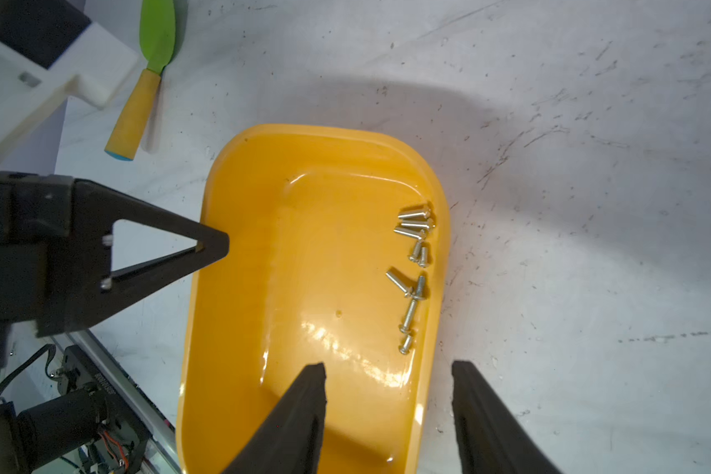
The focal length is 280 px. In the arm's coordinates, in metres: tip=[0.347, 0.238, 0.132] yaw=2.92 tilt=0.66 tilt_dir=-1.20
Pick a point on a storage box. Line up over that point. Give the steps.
Storage box: pixel (336, 337)
Where the gripper would land: (427, 333)
Offset right in the picture ≈ -0.093 m
Offset up in the picture ≈ -0.031 m
Picture right, in the arm's axes = (cos(yaw), sin(yaw)) = (cos(2.92), sin(2.92)) = (-0.976, 0.220)
Picture up, in the arm's axes = (-sin(yaw), cos(yaw)) = (-0.220, -0.976)
Move = offset right × picture right + offset up × picture up = -0.093 × (-0.976, 0.220) + (-0.031) × (-0.220, -0.976) = (0.098, 0.010) m
Goal = tip + move = (0.347, 0.238) + (0.098, 0.010) = (0.445, 0.248) m
Distance to move = √(0.098² + 0.010²) = 0.099 m
Already lined up (within 0.02 m)? 0.099 ≥ 0.02, so no
